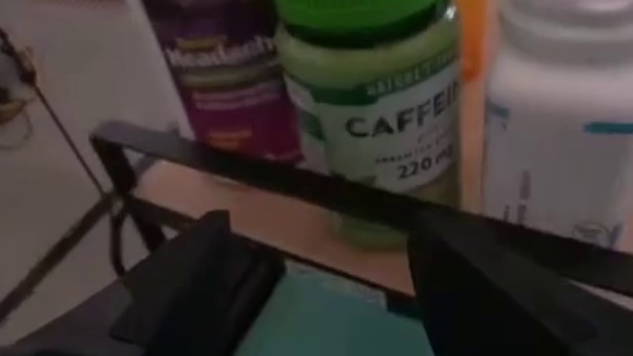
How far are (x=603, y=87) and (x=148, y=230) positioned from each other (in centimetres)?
17.1

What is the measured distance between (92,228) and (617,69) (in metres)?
1.691

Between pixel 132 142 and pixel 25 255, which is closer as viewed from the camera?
pixel 132 142

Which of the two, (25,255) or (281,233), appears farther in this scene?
(25,255)

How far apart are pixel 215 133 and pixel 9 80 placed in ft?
8.385

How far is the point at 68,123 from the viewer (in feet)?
6.639

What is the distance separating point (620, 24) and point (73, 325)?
0.113m

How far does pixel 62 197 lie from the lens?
5.722ft

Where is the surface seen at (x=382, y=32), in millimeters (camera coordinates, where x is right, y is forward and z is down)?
(15, 124, -34)

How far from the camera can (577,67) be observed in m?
0.119

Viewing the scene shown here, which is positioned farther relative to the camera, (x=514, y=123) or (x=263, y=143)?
(x=263, y=143)

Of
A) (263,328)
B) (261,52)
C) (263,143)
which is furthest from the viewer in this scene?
(263,328)

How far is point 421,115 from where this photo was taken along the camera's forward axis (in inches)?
5.36

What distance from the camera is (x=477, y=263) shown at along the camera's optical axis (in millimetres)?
82

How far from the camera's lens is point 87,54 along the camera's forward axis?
2.431m

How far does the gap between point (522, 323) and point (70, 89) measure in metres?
2.438

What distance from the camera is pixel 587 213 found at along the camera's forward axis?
0.455 ft

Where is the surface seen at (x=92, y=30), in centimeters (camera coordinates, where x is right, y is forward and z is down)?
(-114.5, 260.7, -74.8)

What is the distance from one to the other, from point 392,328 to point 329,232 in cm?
16.5

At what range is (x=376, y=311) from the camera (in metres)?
0.335

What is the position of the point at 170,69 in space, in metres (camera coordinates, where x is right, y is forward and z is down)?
(-0.047, 0.167, -0.035)

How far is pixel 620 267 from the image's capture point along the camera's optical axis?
0.388 feet

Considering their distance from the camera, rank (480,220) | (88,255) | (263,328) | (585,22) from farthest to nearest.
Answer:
1. (88,255)
2. (263,328)
3. (480,220)
4. (585,22)
